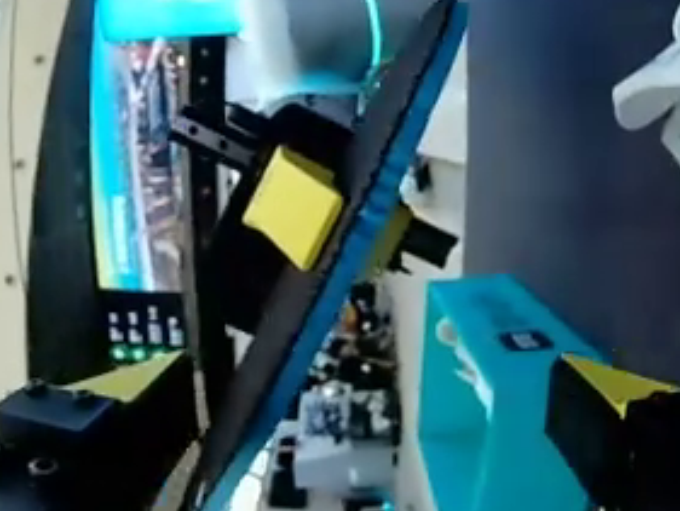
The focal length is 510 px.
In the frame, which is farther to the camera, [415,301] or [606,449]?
[415,301]

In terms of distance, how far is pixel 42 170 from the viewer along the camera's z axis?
227.04 inches

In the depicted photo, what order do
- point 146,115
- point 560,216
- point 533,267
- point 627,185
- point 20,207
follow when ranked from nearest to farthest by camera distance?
point 627,185
point 560,216
point 533,267
point 20,207
point 146,115

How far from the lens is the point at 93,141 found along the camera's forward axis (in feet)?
22.29

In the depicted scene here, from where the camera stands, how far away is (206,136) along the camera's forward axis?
8.21 inches

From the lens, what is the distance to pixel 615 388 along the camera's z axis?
8.6 cm

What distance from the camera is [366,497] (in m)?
6.77

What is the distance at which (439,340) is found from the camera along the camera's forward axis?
818 millimetres

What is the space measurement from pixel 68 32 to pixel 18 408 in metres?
6.96

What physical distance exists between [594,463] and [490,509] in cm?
46.9

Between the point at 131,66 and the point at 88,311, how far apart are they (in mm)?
3699

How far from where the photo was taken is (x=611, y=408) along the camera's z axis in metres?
0.08

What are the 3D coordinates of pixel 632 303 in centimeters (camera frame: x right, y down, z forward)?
(27.7, 5.6, 43.4)

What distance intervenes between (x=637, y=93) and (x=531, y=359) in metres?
0.38

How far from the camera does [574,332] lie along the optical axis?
1.822ft

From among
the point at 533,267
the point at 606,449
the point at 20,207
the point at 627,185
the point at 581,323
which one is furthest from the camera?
the point at 20,207

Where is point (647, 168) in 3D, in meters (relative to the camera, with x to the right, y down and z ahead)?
(0.278, -0.070, 0.399)

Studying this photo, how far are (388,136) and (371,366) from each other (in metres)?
7.77

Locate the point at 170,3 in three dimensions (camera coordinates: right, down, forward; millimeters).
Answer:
(-554, -773, 1419)

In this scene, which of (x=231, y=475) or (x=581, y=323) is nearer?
(x=231, y=475)

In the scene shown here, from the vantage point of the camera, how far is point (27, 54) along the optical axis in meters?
4.88

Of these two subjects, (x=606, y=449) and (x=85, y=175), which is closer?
(x=606, y=449)

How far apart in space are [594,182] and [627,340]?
17.5 centimetres
